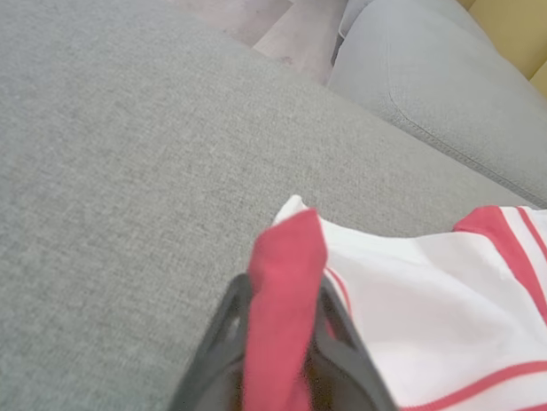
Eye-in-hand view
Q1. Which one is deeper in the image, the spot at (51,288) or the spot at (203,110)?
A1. spot at (203,110)

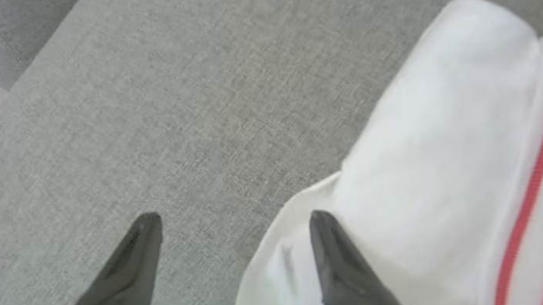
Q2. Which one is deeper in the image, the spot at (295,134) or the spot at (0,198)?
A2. spot at (0,198)

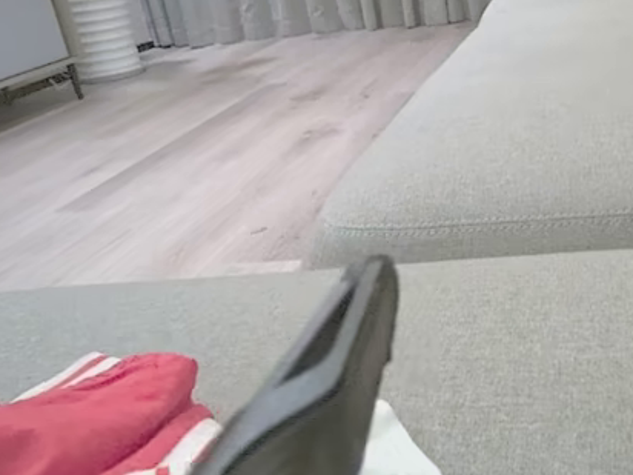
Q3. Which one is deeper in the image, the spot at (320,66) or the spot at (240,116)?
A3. spot at (320,66)

